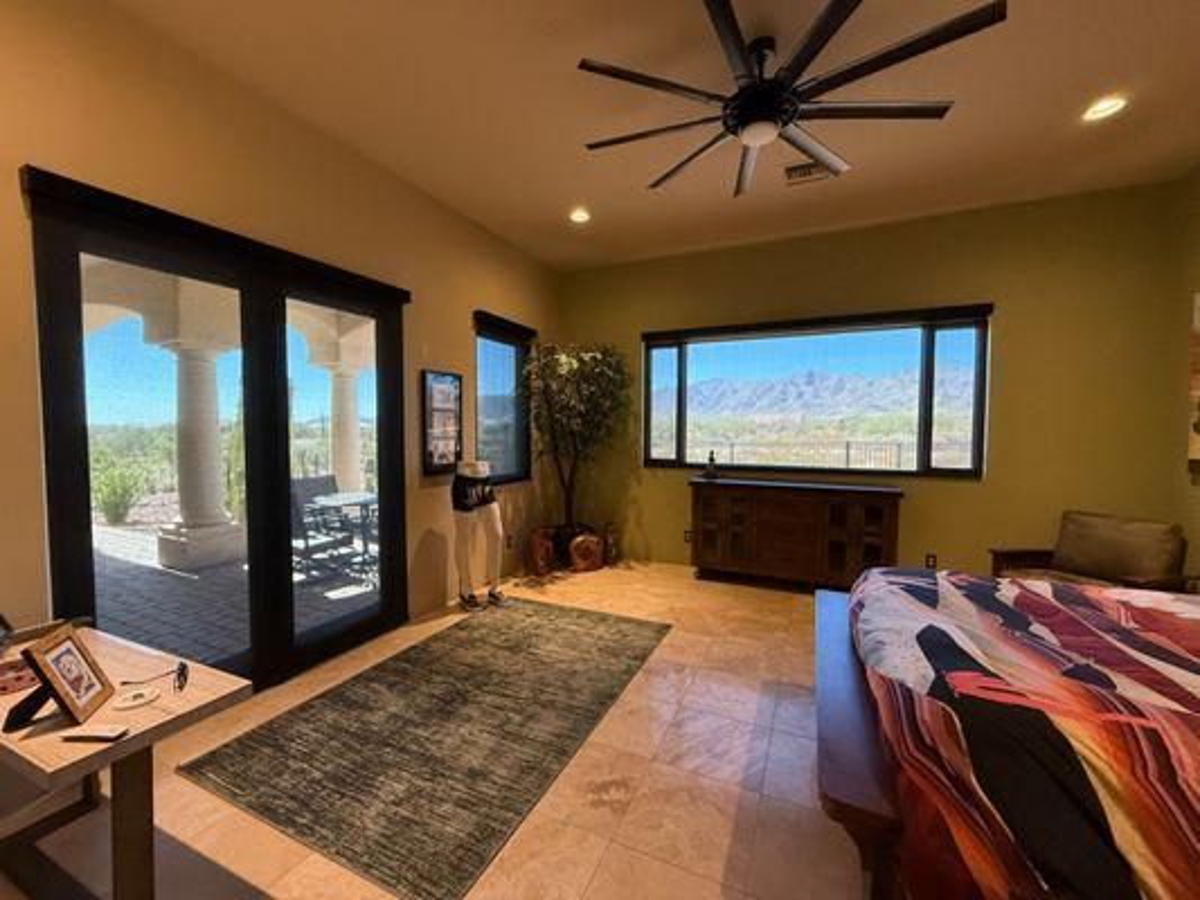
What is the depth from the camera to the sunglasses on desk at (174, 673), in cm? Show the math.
Opposite edges: (122, 687), (189, 662)
Actual span across the line of sight ≈ 20.1 cm
Span in pixels = √((189 - 122)² + (687 - 662)²) = 72 px
Focal length ≈ 490 px
Depth = focal length × actual span / span in pixels = 490 × 20.1 / 72 = 136.8 cm
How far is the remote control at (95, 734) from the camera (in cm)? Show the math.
Opposite edges: (63, 733), (129, 733)
Actual span across the line of sight ≈ 15.3 cm
Span in pixels = 129 - 63 = 66 px
Depth = focal length × actual span / span in pixels = 490 × 15.3 / 66 = 113.6 cm
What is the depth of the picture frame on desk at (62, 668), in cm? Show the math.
Opposite edges: (46, 635), (95, 713)
Actual span across the line of sight ≈ 23.0 cm
Span in pixels = √((95 - 46)² + (713 - 635)²) = 92 px
Depth = focal length × actual span / span in pixels = 490 × 23.0 / 92 = 122.5 cm
